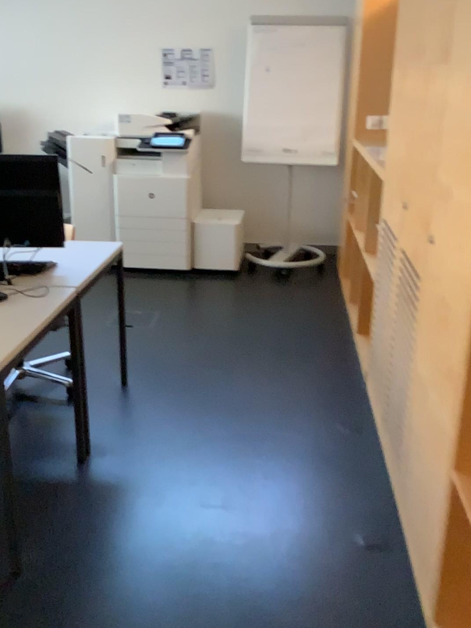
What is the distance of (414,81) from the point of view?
2.64 m

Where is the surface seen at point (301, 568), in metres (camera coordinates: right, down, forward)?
(0.21, 0.81, 2.28)

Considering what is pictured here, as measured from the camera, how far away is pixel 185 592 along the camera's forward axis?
2176 millimetres

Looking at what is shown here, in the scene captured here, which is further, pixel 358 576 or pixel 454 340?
pixel 358 576

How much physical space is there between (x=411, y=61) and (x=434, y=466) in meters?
1.58

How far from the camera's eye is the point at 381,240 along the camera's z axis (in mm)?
3342

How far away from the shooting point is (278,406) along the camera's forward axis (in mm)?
3351

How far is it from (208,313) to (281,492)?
6.73 feet

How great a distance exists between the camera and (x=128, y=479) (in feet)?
8.97

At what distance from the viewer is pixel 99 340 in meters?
4.14

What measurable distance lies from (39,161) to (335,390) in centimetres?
180

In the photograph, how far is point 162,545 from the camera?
2375 millimetres

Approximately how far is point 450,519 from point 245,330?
8.19ft

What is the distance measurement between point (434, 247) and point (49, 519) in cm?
160

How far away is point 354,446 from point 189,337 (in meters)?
1.46

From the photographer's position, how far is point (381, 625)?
2068mm

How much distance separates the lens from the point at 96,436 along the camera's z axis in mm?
3023

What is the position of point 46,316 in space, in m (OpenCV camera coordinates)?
(-0.63, 0.01, 2.35)

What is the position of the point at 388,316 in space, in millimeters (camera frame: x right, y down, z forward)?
(669, 13, 3101)
